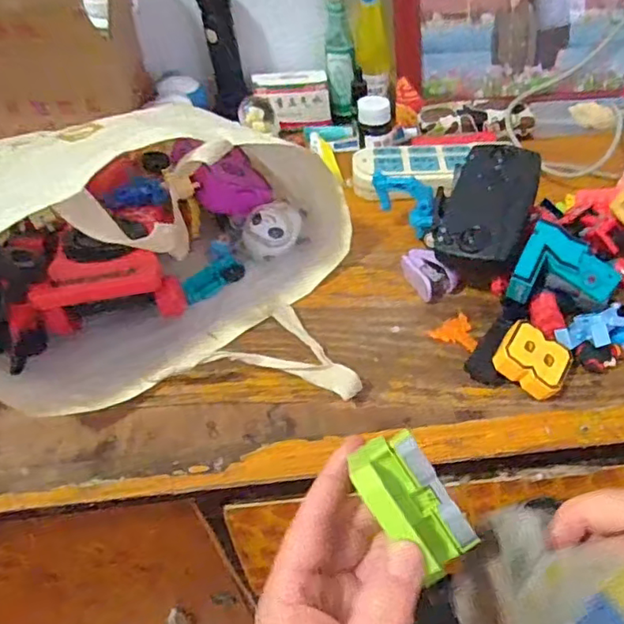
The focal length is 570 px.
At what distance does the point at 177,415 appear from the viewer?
0.500 meters

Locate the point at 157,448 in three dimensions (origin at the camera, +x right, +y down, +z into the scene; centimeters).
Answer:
(-12.0, 11.3, 47.6)

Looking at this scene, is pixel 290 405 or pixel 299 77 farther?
pixel 299 77

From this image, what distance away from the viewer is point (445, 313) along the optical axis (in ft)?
1.809

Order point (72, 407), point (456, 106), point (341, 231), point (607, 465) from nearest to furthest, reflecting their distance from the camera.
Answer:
1. point (607, 465)
2. point (72, 407)
3. point (341, 231)
4. point (456, 106)

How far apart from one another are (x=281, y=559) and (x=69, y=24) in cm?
64.4

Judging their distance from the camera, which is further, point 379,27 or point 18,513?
point 379,27

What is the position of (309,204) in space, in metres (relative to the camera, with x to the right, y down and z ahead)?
(0.004, -0.109, 0.635)

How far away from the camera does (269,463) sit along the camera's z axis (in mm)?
449

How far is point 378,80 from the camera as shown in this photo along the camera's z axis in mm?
832

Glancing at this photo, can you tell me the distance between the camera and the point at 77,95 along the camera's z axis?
0.750 meters

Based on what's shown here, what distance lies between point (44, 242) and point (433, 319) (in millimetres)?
366

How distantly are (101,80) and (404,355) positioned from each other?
0.480 m

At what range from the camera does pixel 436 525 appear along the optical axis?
0.231 m

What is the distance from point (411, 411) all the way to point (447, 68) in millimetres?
550

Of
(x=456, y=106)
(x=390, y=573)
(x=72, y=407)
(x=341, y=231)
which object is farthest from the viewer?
(x=456, y=106)

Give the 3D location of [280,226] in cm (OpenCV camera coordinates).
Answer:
(-2.6, -8.3, 62.2)

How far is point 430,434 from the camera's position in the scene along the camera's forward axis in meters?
0.445

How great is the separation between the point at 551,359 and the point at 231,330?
11.65 inches

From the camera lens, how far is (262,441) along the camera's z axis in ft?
1.527

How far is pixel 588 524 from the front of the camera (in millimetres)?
214

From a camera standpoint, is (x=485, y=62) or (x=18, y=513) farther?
(x=485, y=62)

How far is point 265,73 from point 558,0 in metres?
0.399
